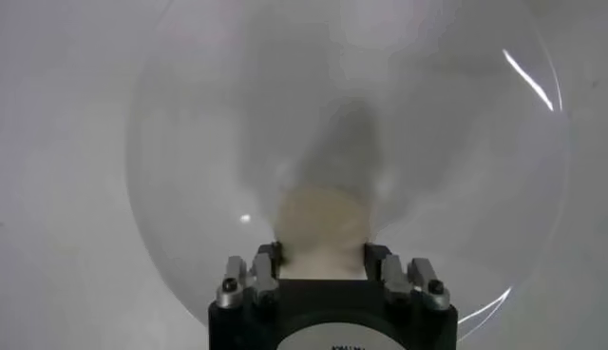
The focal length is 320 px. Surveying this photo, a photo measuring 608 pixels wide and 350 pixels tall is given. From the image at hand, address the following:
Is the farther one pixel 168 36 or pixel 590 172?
pixel 590 172

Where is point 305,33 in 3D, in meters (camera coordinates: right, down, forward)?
(-0.002, -0.106, 0.231)

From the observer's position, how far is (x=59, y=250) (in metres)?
0.24

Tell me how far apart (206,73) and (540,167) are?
259 millimetres

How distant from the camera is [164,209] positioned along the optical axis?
0.773 ft

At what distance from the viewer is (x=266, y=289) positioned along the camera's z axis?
148 millimetres

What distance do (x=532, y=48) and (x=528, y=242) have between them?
5.81 inches

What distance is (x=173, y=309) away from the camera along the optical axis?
24.8cm

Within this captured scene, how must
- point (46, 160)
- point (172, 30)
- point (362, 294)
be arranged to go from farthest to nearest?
point (46, 160) > point (172, 30) > point (362, 294)

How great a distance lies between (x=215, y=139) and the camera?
9.26 inches

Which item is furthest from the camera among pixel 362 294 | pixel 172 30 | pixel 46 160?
pixel 46 160

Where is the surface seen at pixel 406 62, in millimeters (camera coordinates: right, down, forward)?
(74, -87, 236)

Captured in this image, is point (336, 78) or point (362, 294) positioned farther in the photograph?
point (336, 78)

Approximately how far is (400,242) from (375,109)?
0.342ft

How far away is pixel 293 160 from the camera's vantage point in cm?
24.0

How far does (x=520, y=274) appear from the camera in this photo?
250 millimetres

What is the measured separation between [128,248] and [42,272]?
7.0 cm

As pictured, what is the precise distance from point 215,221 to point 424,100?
184mm

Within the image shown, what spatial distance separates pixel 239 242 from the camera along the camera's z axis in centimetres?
24.4

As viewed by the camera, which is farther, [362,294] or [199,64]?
[199,64]

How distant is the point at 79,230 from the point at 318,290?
20.3cm

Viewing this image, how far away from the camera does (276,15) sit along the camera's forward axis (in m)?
0.23

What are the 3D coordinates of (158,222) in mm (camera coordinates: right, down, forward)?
(-113, 33, 236)
